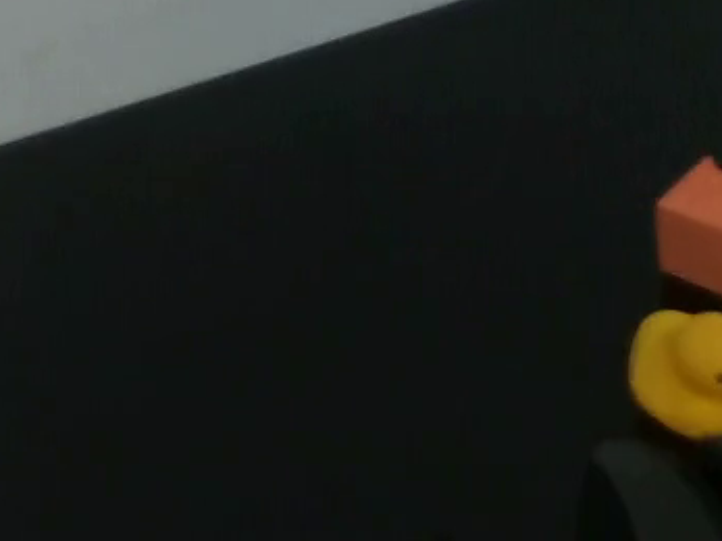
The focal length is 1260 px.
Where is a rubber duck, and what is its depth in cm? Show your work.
Pixel: (702, 373)
Opposite edges: (702, 313), (702, 438)
Size in the image = 438 - 313 = 125 px
Real size ≈ 4.7 cm
Depth = focal length · real size / size in the image = 1260 · 4.7 / 125 = 47.4 cm
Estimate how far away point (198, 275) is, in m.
0.646
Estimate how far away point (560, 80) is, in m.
0.703
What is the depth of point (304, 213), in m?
0.665
